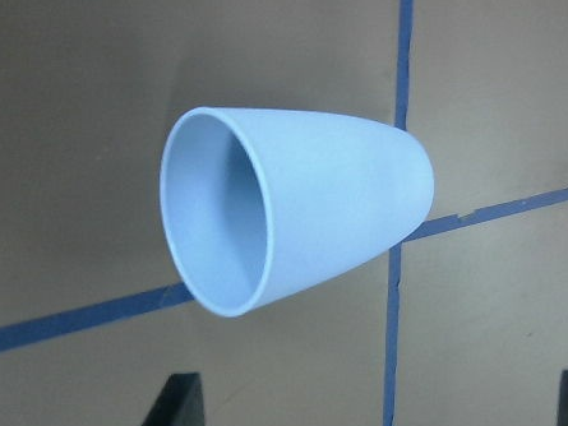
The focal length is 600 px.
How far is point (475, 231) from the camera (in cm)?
39.7
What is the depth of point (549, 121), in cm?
41.9
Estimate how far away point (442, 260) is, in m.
0.383
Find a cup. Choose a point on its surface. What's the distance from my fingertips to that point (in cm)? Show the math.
Where the fingertips would meet: pixel (380, 383), depth ~ 15.9 cm
Cup: pixel (280, 199), depth ~ 20.7 cm
Ahead = object depth - fingertip depth = 20.7 - 15.9 = 4.8 cm
Right of the fingertips ~ -3.1 cm
Down from the fingertips ~ -5.2 cm
Total distance = sqrt(ahead**2 + right**2 + down**2) = sqrt(4.8**2 + (-3.1)**2 + (-5.2)**2) = 7.7 cm
